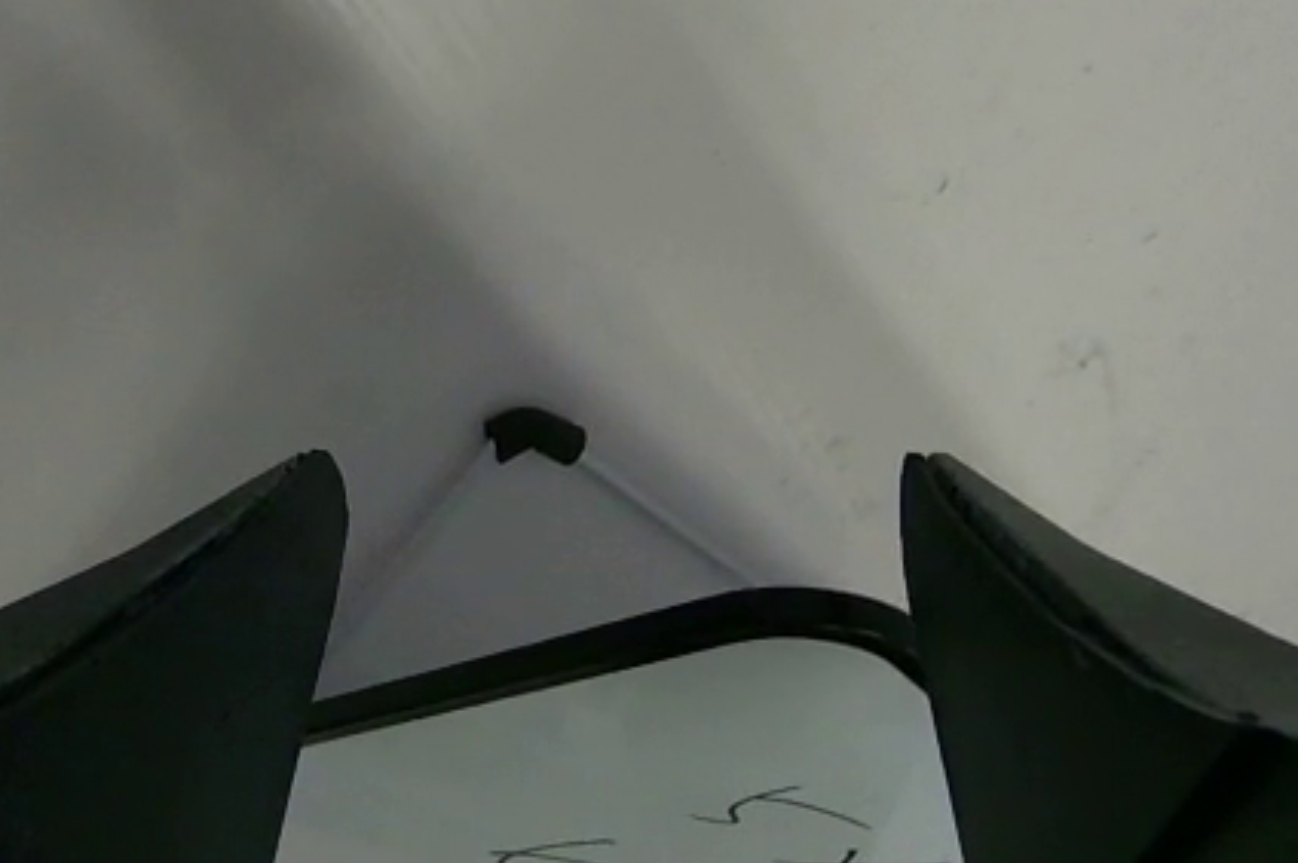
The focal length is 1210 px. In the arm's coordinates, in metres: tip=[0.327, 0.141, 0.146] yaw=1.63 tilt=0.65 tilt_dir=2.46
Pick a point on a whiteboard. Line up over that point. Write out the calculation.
Whiteboard: at (580, 849)
Going straight down, the gripper lands at: (368, 189)
Gap right in the picture: about 0.009 m
Gap up in the picture: about -0.111 m
Picture right, in the arm's axes = (cos(yaw), sin(yaw)) = (cos(1.63), sin(1.63)) = (-0.059, 0.998)
Picture up, in the arm's axes = (-sin(yaw), cos(yaw)) = (-0.998, -0.059)
Move = gap right * picture right + gap up * picture up = 0.009 * (-0.059, 0.998) + (-0.111) * (-0.998, -0.059) = (0.110, 0.016) m
Target = tip + move = (0.327, 0.141) + (0.110, 0.016) = (0.437, 0.157) m
Length of the move = sqrt(0.110^2 + 0.016^2) = 0.111 m
Lined up before the move (within 0.02 m)? 0.111 >= 0.02, so no
